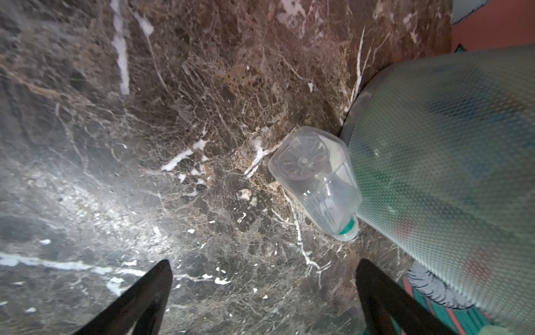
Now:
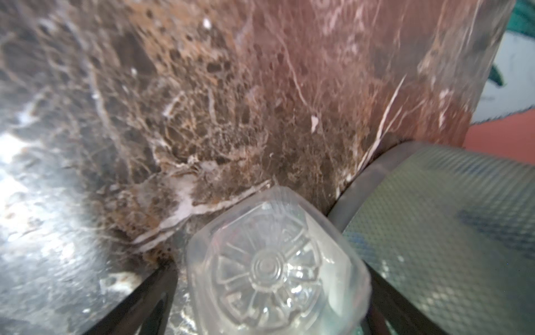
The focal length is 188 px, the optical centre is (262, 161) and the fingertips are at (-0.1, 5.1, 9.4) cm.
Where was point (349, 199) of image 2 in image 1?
[349, 122]
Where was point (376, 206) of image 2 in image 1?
[366, 119]
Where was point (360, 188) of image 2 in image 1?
[355, 112]
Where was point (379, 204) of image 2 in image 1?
[367, 117]
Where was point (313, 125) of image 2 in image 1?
[310, 87]
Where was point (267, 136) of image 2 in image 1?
[287, 104]
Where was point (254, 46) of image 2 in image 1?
[268, 65]
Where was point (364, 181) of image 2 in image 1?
[357, 107]
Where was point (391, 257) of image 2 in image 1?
[378, 146]
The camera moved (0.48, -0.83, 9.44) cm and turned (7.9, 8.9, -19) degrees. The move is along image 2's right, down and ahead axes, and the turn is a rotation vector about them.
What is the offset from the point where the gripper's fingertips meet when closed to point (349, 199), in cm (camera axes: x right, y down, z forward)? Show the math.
In image 1: (349, 122)
Lens distortion: small
Corrected for the turn = (349, 122) rotated by (-7.9, -8.9, 19) degrees = (319, 173)
Disparity in x = 319 - 349 = -30 px
Pixels from centre = 319 - 262 = 57 px
Depth = (focal length × move right - pixels from centre × move ahead) / disparity = (188 × 0.48 - 57 × 9.44) / (-30) = (90.24 - 538.08) / (-30) = -447.84 / (-30) = 14.9 cm
Right of the camera ≈ 7.0 cm
Down from the camera ≈ 2.8 cm
Offset = (right, down, depth) - fingertips = (7.0, 2.8, 14.9) - (-0.1, 5.1, 9.4) = (7.1, -2.3, 5.5) cm
Would closing now pinch that exact spot? no
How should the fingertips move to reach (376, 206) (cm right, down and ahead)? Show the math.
In image 1: (366, 119)
Lens distortion: small
Corrected for the turn = (366, 119) rotated by (-7.9, -8.9, 19) degrees = (333, 176)
Disparity in x = 333 - 376 = -43 px
Pixels from centre = 333 - 262 = 71 px
Depth = (focal length × move right - pixels from centre × move ahead) / disparity = (188 × 0.48 - 71 × 9.44) / (-43) = (90.24 - 670.24) / (-43) = -580 / (-43) = 13.5 cm
Right of the camera ≈ 8.3 cm
Down from the camera ≈ 3.0 cm
Offset = (right, down, depth) - fingertips = (8.3, 3.0, 13.5) - (-0.1, 5.1, 9.4) = (8.4, -2.1, 4.1) cm
Would closing now pinch that exact spot? no
